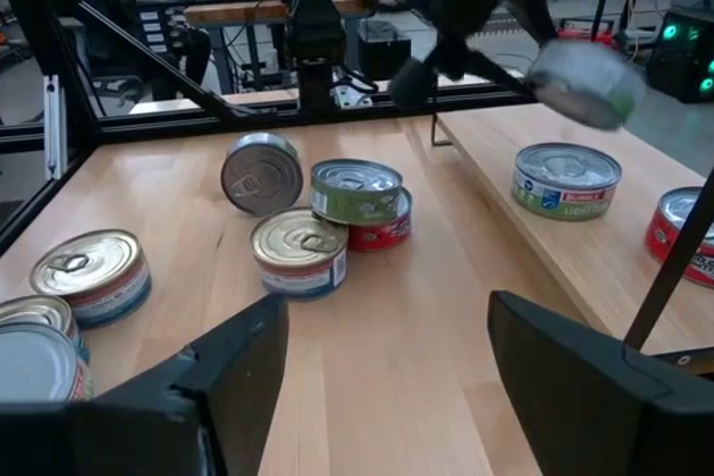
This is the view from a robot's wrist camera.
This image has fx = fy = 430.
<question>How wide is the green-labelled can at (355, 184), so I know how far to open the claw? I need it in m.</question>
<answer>0.077 metres</answer>
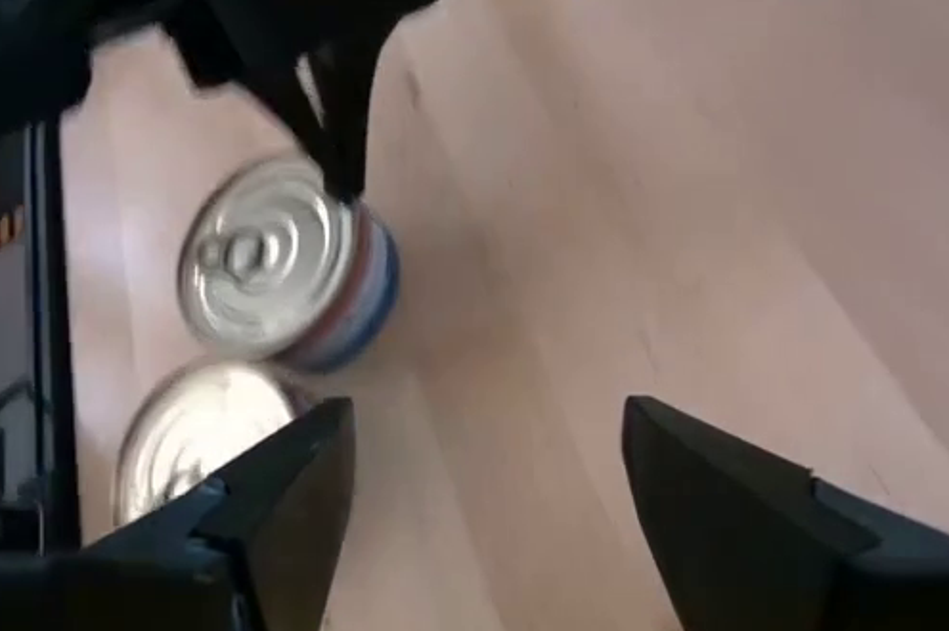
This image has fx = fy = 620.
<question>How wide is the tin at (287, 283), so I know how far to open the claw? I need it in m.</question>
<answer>0.092 metres</answer>
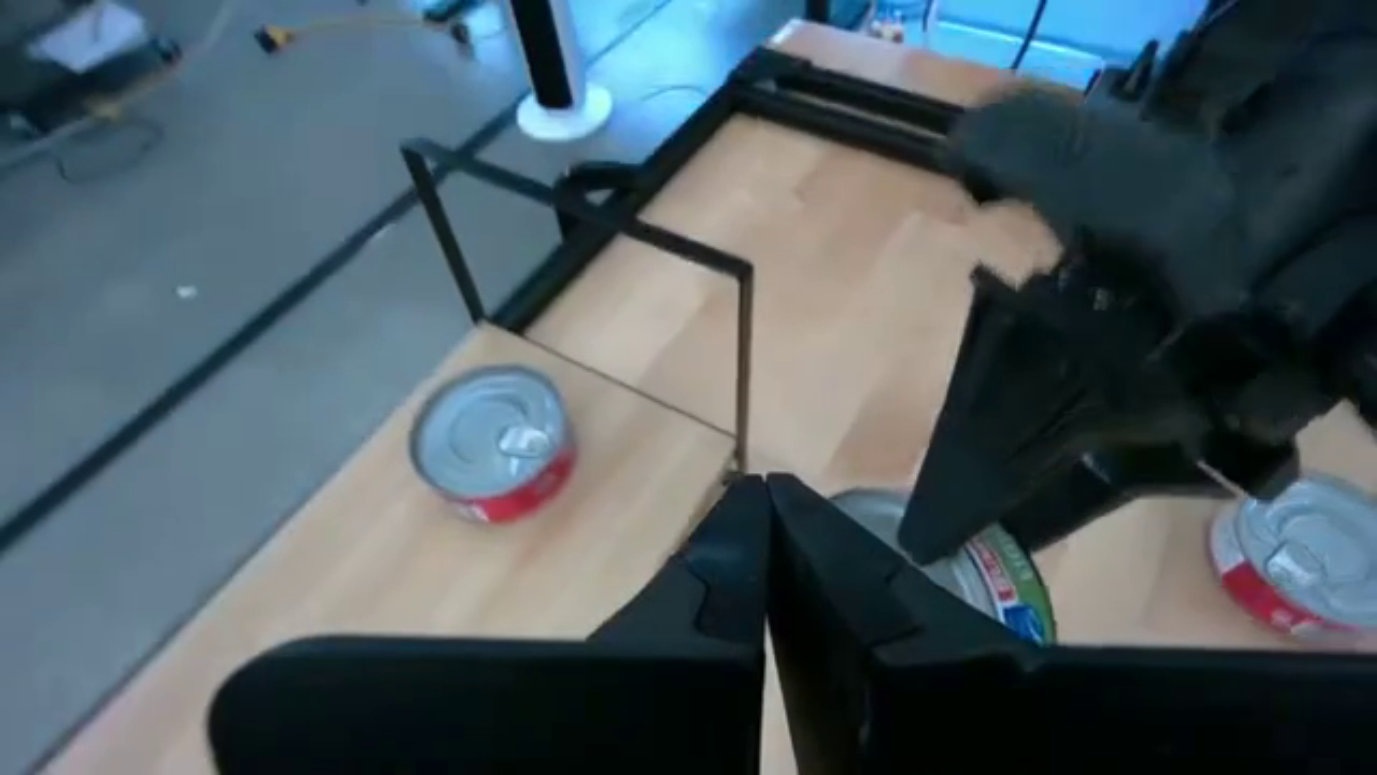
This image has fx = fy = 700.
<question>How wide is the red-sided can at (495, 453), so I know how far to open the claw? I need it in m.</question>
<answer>0.081 metres</answer>
